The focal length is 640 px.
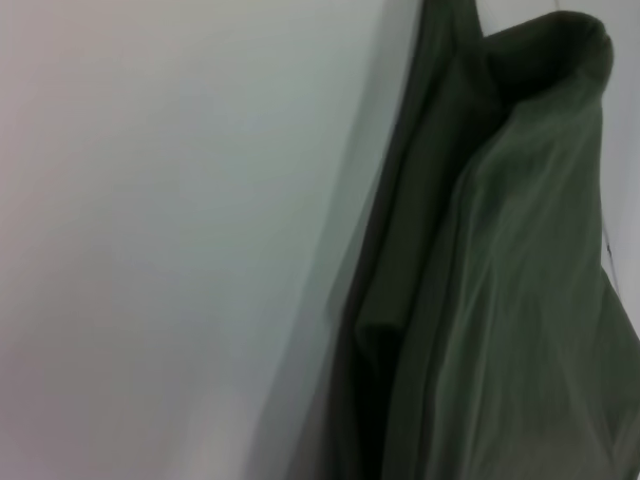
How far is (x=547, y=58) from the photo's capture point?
0.740 feet

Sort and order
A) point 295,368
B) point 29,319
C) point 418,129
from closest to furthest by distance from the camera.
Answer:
point 29,319 → point 295,368 → point 418,129

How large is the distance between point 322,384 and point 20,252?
0.324 ft

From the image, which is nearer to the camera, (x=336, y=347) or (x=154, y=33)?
(x=154, y=33)

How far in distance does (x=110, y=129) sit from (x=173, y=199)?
2.0 centimetres

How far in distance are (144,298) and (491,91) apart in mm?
155

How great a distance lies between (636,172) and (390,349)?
0.55m

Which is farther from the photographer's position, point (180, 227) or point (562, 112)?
point (562, 112)

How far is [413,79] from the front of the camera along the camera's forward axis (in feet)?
0.71

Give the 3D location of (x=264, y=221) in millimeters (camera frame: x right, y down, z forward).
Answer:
(-13, -5, 155)

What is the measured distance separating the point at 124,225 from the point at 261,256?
0.139 ft

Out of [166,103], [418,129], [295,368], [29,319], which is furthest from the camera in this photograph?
[418,129]

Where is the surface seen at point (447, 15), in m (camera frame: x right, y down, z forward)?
(0.044, -0.079, 0.229)

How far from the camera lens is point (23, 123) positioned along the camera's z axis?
0.336 ft

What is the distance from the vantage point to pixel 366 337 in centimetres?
18.3

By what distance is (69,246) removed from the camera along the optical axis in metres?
0.11

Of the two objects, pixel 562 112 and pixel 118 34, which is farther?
pixel 562 112

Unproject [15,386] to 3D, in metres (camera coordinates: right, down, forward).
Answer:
(-0.049, 0.023, 0.102)

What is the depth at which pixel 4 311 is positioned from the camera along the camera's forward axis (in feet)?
0.33

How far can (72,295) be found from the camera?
0.11m

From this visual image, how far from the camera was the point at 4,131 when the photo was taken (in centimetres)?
10.0

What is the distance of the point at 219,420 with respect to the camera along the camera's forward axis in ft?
0.47
